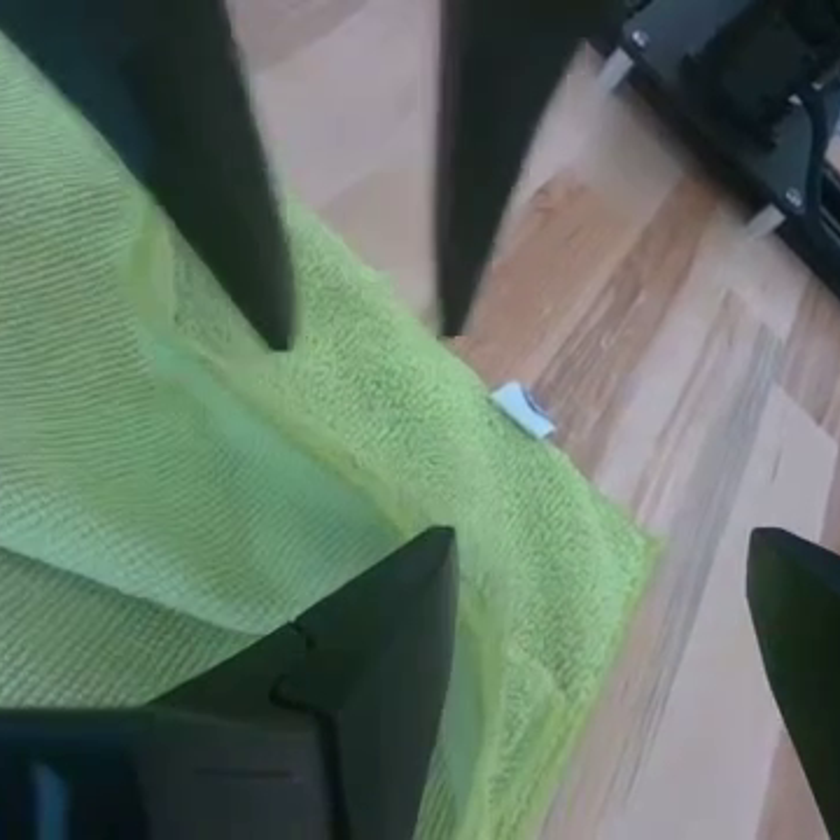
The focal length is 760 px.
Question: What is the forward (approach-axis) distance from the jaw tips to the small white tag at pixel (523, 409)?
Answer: 12.8 cm.

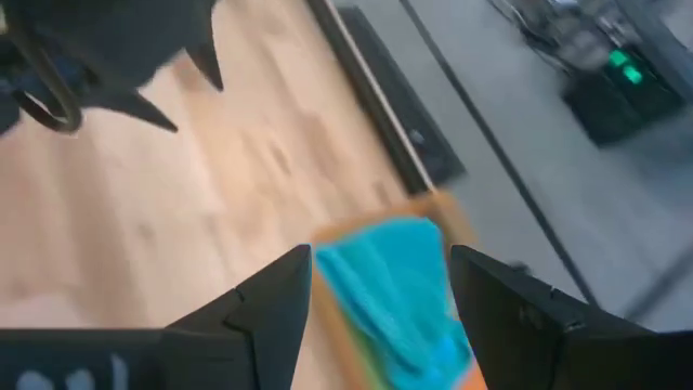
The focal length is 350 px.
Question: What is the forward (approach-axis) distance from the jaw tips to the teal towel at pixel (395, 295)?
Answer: 17.2 cm.

